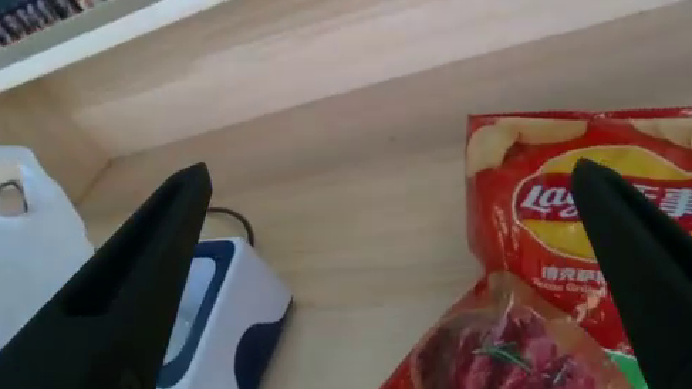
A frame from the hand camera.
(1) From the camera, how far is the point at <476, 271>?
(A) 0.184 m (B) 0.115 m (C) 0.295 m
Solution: (C) 0.295 m
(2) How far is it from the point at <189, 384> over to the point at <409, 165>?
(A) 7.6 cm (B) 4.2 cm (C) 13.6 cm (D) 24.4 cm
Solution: (D) 24.4 cm
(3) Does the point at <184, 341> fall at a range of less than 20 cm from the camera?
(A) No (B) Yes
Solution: (A) No
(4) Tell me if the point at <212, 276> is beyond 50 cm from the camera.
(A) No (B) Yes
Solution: (A) No
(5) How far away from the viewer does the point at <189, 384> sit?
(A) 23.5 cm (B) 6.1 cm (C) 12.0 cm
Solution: (A) 23.5 cm
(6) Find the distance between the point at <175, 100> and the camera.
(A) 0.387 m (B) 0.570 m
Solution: (B) 0.570 m
